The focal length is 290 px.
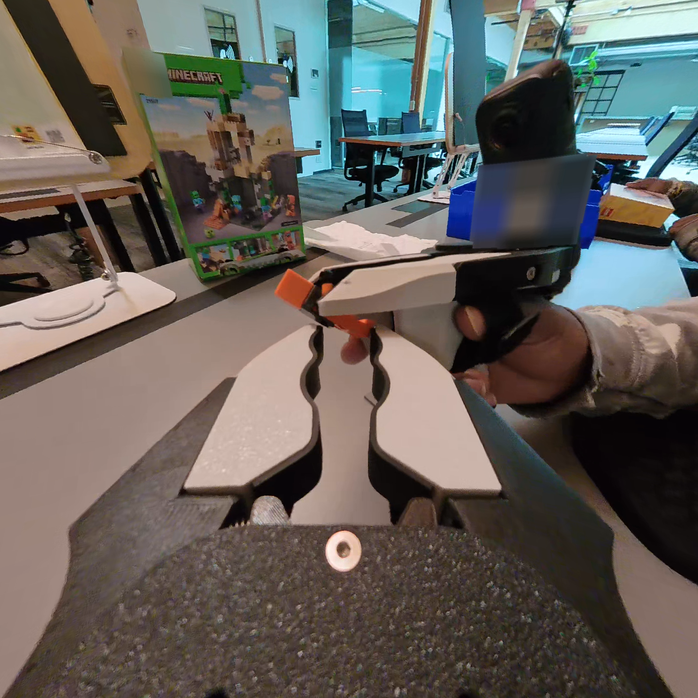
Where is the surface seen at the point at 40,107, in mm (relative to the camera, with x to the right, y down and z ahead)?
(-318, -249, 302)

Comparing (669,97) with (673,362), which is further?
(669,97)

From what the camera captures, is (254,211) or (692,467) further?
(254,211)

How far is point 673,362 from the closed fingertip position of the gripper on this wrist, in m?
0.220

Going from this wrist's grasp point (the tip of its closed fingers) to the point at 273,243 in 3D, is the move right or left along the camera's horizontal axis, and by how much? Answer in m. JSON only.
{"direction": "left", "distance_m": 0.129}

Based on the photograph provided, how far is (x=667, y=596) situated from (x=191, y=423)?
0.865ft

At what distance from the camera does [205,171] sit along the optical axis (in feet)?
1.335

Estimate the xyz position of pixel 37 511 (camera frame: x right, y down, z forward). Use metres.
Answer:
(-0.207, 0.108, 0.194)

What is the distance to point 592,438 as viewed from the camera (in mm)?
228

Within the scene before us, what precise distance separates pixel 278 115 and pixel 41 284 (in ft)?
8.037

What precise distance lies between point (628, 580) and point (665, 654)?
0.030m

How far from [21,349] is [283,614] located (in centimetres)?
45.1

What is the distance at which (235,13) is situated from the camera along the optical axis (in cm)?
387.8

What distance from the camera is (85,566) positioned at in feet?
0.163

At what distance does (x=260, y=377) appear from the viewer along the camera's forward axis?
92 millimetres

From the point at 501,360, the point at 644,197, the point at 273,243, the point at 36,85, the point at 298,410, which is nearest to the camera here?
the point at 298,410

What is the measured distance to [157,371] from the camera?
11.93 inches

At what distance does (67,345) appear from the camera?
1.100 ft

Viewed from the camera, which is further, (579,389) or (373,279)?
(579,389)

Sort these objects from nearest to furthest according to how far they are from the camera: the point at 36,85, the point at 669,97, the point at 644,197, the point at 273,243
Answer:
the point at 36,85 → the point at 273,243 → the point at 644,197 → the point at 669,97

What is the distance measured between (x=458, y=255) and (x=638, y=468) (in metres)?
0.206

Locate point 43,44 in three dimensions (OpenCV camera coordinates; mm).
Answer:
(-316, -315, 303)

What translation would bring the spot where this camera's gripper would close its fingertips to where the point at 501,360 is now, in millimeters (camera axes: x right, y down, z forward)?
(98, 17, 42)

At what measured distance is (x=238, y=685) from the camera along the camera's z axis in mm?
36

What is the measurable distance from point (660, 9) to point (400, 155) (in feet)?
16.239

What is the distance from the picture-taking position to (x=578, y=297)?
1.458ft

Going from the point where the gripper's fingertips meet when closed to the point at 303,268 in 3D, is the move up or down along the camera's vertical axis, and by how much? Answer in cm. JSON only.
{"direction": "up", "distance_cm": 13.4}
